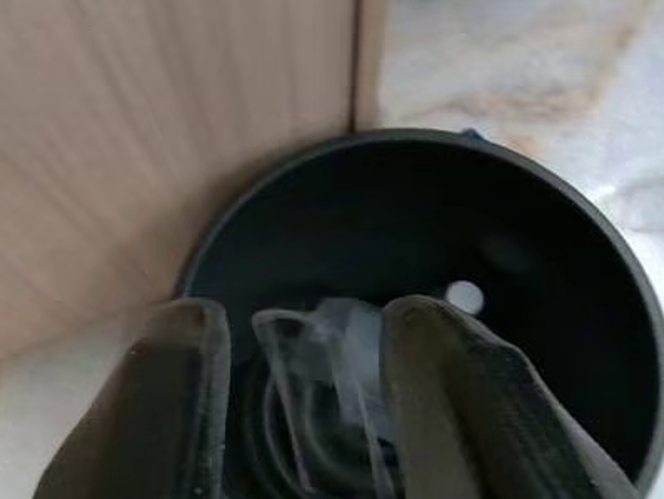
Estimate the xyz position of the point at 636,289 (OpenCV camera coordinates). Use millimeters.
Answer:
(172, 23, 405)

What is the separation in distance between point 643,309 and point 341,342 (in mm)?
298

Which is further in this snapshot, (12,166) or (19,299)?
(19,299)

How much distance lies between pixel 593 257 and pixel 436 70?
448 millimetres

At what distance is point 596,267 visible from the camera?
1.419ft

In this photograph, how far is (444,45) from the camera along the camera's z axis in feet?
2.740

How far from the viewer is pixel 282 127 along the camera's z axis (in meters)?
0.442

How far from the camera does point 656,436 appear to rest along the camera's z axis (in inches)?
14.86

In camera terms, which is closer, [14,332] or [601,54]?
[14,332]

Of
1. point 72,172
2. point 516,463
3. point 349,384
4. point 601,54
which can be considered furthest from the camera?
point 601,54

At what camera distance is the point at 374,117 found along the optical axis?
46.7 cm

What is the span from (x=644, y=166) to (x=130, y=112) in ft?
1.975

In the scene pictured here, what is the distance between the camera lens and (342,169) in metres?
0.469

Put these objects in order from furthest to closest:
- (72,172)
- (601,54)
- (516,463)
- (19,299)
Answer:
(601,54), (19,299), (72,172), (516,463)

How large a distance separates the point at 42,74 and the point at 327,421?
41.7 cm

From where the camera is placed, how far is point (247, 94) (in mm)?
395

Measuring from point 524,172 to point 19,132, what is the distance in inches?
11.77

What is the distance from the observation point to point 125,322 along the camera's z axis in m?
0.689

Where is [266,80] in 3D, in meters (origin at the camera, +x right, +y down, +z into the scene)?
(-0.040, -0.098, 0.393)

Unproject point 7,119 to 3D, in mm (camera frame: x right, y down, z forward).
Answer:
(-161, -65, 320)

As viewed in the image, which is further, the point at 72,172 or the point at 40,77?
the point at 72,172

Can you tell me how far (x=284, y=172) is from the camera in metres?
0.438

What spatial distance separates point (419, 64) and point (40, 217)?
54.4 cm
